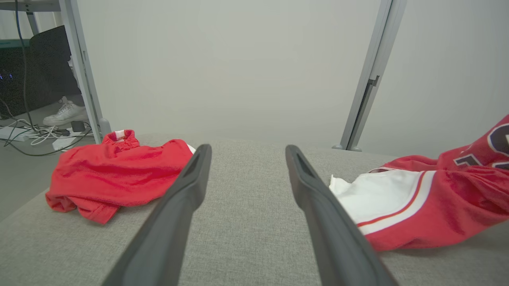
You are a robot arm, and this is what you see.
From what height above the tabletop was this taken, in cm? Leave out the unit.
20.5

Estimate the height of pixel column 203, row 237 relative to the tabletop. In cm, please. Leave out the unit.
0.0

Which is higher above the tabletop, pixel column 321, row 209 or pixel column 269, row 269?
pixel column 321, row 209

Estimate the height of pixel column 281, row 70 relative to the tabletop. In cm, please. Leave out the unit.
10.5

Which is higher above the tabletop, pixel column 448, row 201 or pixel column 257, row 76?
pixel column 257, row 76

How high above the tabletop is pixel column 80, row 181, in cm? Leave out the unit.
3.7

